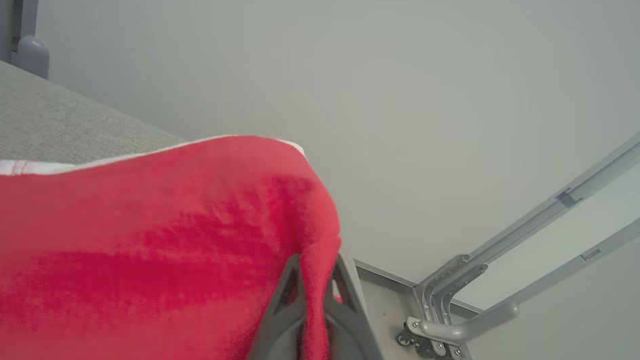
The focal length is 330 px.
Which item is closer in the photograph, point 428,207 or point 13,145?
point 13,145

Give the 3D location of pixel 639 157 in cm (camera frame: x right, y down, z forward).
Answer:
(63.3, -4.5, 67.5)

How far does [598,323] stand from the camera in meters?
0.595

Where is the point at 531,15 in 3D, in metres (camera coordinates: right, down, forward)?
(0.304, -0.235, 0.522)

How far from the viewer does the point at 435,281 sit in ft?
2.899

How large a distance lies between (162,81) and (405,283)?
0.748 meters

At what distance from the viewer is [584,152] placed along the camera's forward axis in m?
0.676

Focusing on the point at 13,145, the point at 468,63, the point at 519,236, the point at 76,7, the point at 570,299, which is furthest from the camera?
the point at 519,236

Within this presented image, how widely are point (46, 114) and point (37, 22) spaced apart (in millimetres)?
361

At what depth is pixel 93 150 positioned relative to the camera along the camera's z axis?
23.4 cm

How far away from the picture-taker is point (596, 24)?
53.3cm

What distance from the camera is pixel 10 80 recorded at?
0.244 meters

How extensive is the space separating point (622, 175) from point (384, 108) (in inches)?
21.05

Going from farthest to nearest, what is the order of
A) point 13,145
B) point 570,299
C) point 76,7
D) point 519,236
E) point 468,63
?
point 519,236, point 570,299, point 468,63, point 76,7, point 13,145

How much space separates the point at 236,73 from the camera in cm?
54.2

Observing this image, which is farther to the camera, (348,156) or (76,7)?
(348,156)

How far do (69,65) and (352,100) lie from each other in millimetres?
439

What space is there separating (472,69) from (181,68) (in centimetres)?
45.3

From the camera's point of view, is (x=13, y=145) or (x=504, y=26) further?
(x=504, y=26)

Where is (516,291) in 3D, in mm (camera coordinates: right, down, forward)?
(455, 258, 754)

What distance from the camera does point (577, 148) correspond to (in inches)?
26.34

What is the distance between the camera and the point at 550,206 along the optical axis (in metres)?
0.753

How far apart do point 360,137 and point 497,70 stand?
0.239 metres
